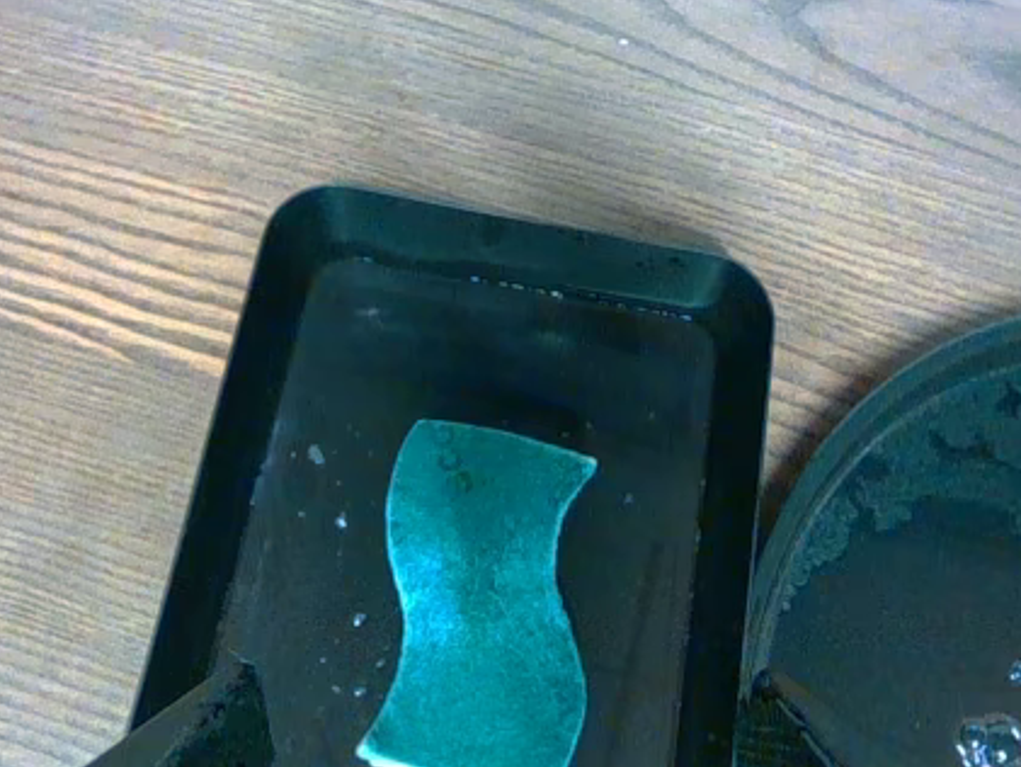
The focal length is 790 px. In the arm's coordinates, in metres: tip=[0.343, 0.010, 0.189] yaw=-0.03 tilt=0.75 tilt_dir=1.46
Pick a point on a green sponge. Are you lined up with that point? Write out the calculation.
Green sponge: pixel (481, 719)
Where the gripper would land, going straight down: (461, 680)
Gap right in the image ≈ 0.006 m
Gap up in the image ≈ -0.012 m
Image right, in the arm's axes = (cos(yaw), sin(yaw)) = (cos(-0.03), sin(-0.03)) = (1.000, -0.030)
Image up, in the arm's axes = (-sin(yaw), cos(yaw)) = (0.030, 1.000)
Move = gap right × image right + gap up × image up = 0.006 × (1.000, -0.030) + (-0.012) × (0.030, 1.000) = (0.006, -0.012) m
Goal = tip + move = (0.343, 0.010) + (0.006, -0.012) = (0.349, -0.002) m
Length of the move = √(0.006² + (-0.012)²) = 0.013 m
Lined up (within 0.02 m)? 0.013 < 0.02, so yes
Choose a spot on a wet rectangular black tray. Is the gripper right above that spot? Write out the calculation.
Wet rectangular black tray: pixel (566, 336)
Where the gripper would land, going straight down: (461, 680)
Gap right in the image ≈ 0.039 m
Gap up in the image ≈ 0.133 m
Image right, in the arm's axes = (cos(yaw), sin(yaw)) = (cos(-0.03), sin(-0.03)) = (1.000, -0.030)
Image up, in the arm's axes = (-sin(yaw), cos(yaw)) = (0.030, 1.000)
Move = gap right × image right + gap up × image up = 0.039 × (1.000, -0.030) + 0.133 × (0.030, 1.000) = (0.043, 0.132) m
Goal = tip + move = (0.343, 0.010) + (0.043, 0.132) = (0.386, 0.142) m
Length of the move = √(0.043² + 0.132²) = 0.139 m
Lined up (within 0.02 m)? 0.139 ≥ 0.02, so no
